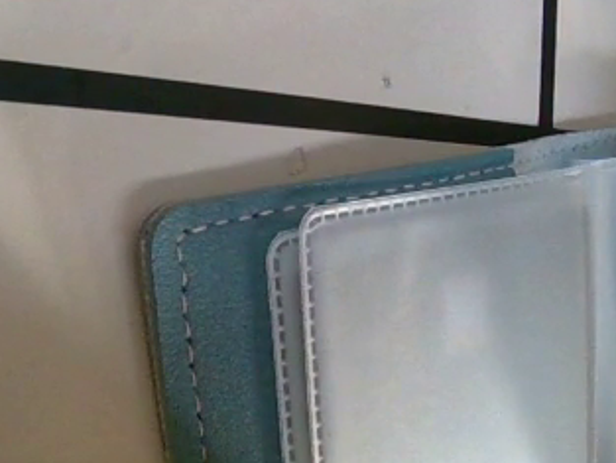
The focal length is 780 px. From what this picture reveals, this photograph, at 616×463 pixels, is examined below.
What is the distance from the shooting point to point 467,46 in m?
0.12

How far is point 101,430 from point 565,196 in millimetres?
80

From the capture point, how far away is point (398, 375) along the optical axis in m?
0.10

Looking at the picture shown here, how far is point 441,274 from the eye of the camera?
0.11m

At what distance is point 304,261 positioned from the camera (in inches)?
3.62

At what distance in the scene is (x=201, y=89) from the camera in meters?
0.09

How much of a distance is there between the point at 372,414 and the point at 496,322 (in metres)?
0.03

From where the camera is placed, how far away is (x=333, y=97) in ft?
0.33

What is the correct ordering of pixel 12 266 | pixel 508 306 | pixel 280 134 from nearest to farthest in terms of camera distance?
pixel 12 266 → pixel 280 134 → pixel 508 306

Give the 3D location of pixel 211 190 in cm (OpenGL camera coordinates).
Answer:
(-1.1, 0.5, -9.0)

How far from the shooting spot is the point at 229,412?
0.09 meters

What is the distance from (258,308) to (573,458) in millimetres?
67

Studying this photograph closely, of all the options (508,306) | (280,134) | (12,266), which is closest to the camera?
(12,266)

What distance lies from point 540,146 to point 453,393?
4.1 centimetres

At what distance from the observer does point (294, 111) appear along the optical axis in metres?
0.10

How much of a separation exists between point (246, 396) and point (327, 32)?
47 mm

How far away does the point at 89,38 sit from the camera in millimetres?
80

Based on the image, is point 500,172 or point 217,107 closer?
point 217,107

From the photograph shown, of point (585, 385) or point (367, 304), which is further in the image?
point (585, 385)

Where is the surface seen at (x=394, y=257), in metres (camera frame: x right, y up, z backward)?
(0.011, -0.003, -0.102)

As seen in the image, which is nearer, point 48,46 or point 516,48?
point 48,46

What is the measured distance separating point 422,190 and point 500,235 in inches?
0.69

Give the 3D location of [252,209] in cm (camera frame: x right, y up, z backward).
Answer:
(-0.6, 0.2, -9.0)
